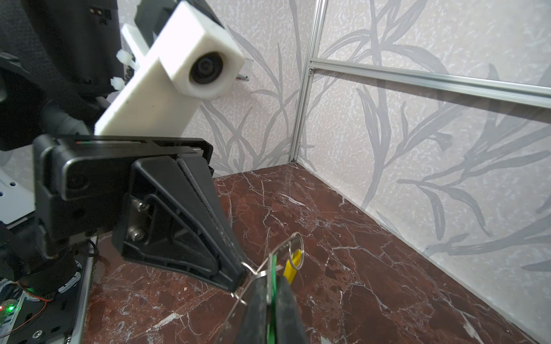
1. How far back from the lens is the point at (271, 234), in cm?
52 cm, roughly.
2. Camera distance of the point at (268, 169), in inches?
Depth: 32 in.
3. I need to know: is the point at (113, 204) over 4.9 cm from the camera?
Yes.
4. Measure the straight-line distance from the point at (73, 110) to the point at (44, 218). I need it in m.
My estimate is 0.08 m.
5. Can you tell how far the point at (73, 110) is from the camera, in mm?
Roughly 135 mm from the viewpoint.
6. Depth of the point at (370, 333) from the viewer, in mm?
The depth is 346 mm.
